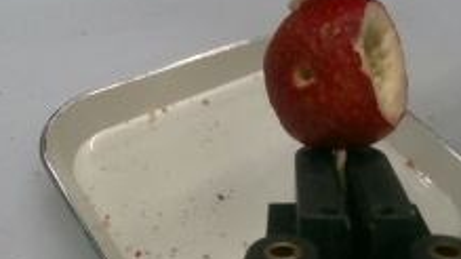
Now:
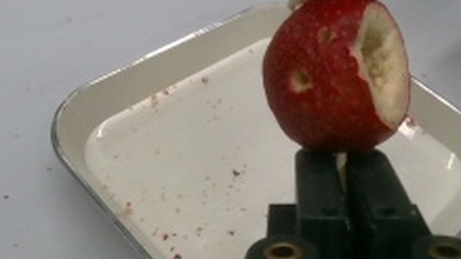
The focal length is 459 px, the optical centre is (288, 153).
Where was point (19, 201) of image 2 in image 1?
[1, 202]
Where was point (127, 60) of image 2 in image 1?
[132, 75]
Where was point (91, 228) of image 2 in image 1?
[66, 237]
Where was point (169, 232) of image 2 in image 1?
[142, 250]
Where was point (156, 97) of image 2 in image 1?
[154, 114]
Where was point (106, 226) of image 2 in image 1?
[81, 236]
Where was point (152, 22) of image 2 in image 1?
[164, 41]
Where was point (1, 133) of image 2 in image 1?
out of view
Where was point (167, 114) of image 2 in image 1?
[162, 132]
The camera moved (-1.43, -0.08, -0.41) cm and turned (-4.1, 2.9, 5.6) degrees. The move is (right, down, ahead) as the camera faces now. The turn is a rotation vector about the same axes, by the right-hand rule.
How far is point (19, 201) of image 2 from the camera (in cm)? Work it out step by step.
In image 1: (1, 202)
Lens distortion: small
With the camera's turn undone = (1, 202) rotated by (4.1, -2.9, -5.6) degrees = (-25, 200)
Disparity in x = -25 − 19 = -44 px
Pixels from centre = -25 − 288 = -313 px
Depth = (focal length × move right − pixels from centre × move ahead) / disparity = (459 × (-1.43) − (-313) × (-0.41)) / (-44) = (-656.37 − 128.33) / (-44) = -784.7 / (-44) = 17.8 cm
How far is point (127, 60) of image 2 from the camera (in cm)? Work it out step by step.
In image 1: (132, 75)
Lens distortion: small
With the camera's turn undone = (132, 75) rotated by (4.1, -2.9, -5.6) degrees = (94, 56)
Disparity in x = 94 − 127 = -33 px
Pixels from centre = 94 − 288 = -194 px
Depth = (focal length × move right − pixels from centre × move ahead) / disparity = (459 × (-1.43) − (-194) × (-0.41)) / (-33) = (-656.37 − 79.54) / (-33) = -735.91 / (-33) = 22.3 cm
